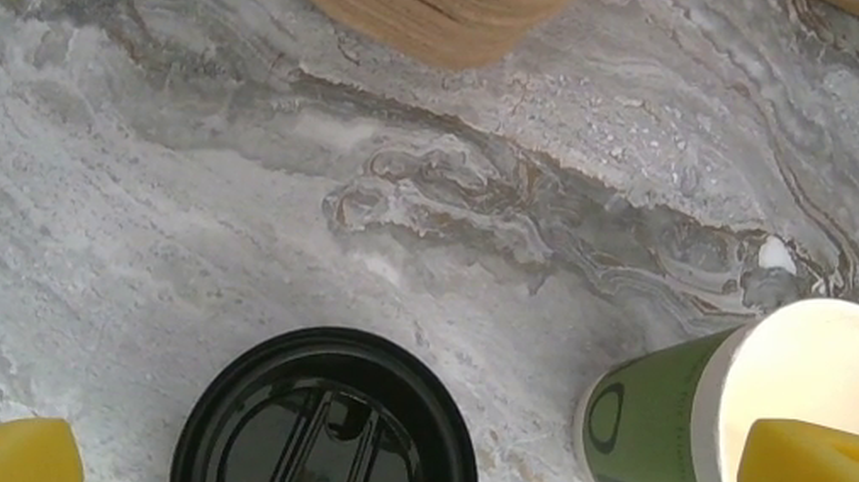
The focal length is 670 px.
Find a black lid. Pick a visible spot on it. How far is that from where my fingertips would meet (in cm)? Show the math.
Where the fingertips would meet: at (408, 457), depth ≈ 9.3 cm
Black lid: at (325, 469), depth ≈ 20.6 cm
Ahead = object depth − fingertip depth = 20.6 − 9.3 = 11.3 cm
Right of the fingertips ≈ -2.4 cm
Down from the fingertips ≈ 4.7 cm
Distance = √(ahead² + right² + down²) = √(11.3² + (-2.4)² + 4.7²) = 12.5 cm
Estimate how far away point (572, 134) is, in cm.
32.4
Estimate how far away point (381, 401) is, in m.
0.215
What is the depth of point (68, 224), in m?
0.260
